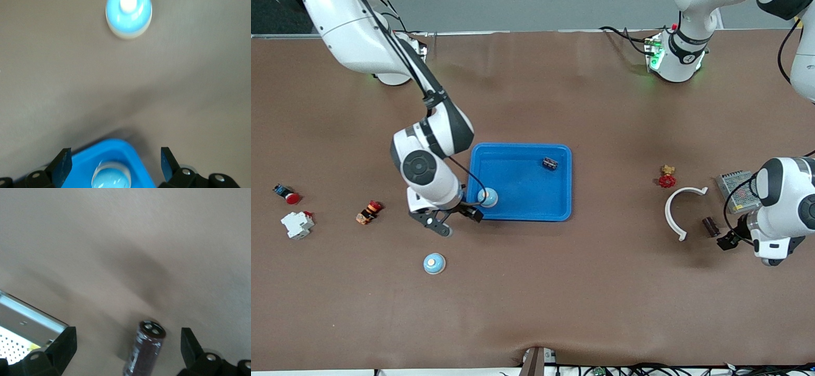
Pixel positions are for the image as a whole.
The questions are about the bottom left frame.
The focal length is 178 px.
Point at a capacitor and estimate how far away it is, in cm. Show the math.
Location: (144, 348)
Edges: (133, 347), (157, 356)
Apparent span = √((157 - 133)² + (356 - 347)²) = 26 px
Real span ≈ 2.6 cm
Depth = focal length × real span / apparent span = 178 × 2.6 / 26 = 17.8 cm
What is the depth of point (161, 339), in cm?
17.2
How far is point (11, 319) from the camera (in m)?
0.18
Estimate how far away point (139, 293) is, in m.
0.19
